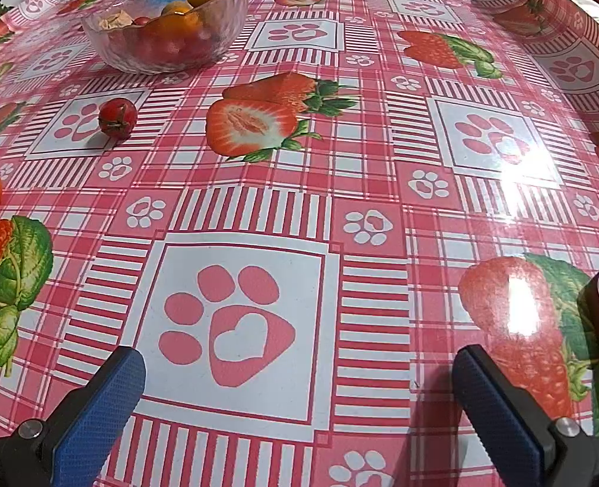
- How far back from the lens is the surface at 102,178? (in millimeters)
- Approximately 167 millimeters
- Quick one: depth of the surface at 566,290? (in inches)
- Approximately 5.0 inches
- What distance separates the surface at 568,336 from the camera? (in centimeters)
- Approximately 11.4 centimeters
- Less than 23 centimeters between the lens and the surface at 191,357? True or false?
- True
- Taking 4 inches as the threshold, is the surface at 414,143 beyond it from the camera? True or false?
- True
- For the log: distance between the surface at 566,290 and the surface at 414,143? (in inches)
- Approximately 4.1 inches
